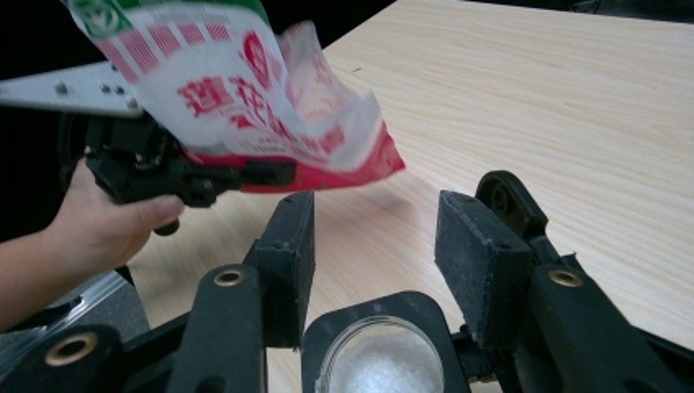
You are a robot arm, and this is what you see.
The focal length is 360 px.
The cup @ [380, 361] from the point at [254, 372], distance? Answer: Straight line: 0.139 m.
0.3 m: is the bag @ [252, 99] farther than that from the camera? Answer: No.
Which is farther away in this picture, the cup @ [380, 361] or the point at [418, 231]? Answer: Farther: the point at [418, 231]
